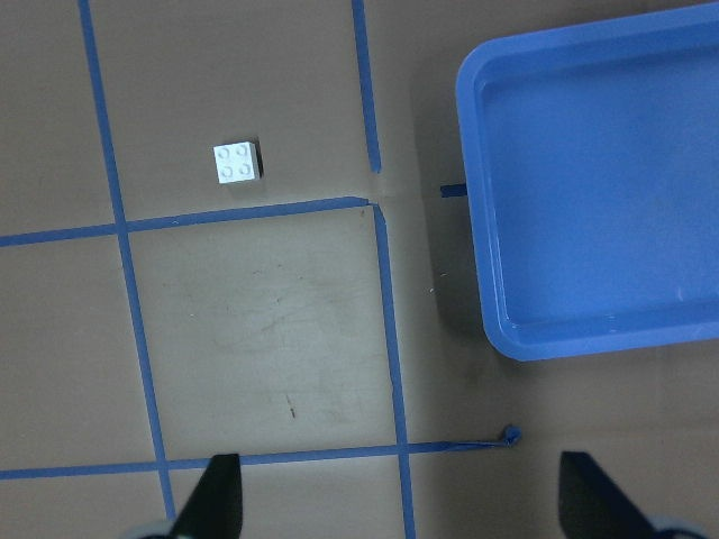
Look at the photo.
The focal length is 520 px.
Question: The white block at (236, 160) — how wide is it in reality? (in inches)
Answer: 1.4

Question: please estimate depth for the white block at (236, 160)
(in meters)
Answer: 0.459

